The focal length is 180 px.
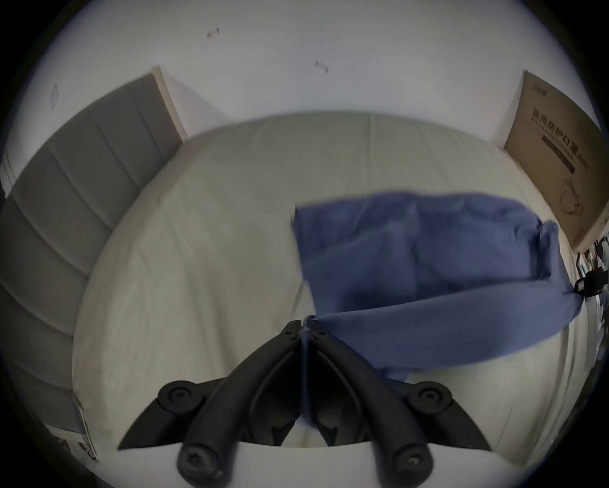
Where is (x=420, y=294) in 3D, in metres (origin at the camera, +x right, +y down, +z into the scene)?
(0.122, 0.052, 0.161)

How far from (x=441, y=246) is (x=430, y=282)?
0.173ft

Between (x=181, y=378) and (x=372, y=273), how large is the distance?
0.767 feet

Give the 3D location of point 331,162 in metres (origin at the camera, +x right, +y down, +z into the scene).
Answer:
(0.048, -0.145, 0.296)

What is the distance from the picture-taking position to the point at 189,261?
20.7 centimetres

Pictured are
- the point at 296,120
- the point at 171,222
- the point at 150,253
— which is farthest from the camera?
the point at 296,120

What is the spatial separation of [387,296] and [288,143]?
1.183 ft

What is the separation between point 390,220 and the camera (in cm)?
20.8

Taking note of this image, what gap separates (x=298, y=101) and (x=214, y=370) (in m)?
0.720

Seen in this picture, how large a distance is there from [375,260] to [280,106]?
627 mm

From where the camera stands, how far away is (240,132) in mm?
462

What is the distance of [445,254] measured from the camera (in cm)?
17.6

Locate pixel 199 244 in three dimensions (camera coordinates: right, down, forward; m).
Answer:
(-0.145, -0.001, 0.222)

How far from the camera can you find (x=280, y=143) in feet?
1.201

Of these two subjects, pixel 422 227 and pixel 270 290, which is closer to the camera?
pixel 270 290

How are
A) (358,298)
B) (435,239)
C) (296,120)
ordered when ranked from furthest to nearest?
(296,120), (435,239), (358,298)

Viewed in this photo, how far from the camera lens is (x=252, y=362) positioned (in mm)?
66

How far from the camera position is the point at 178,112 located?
0.489 meters

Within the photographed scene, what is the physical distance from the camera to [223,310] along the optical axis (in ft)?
0.551

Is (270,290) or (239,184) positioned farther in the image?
(239,184)

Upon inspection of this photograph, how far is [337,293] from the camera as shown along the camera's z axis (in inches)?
6.60

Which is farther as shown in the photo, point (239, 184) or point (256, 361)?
point (239, 184)

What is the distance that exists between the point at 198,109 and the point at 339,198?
712 millimetres
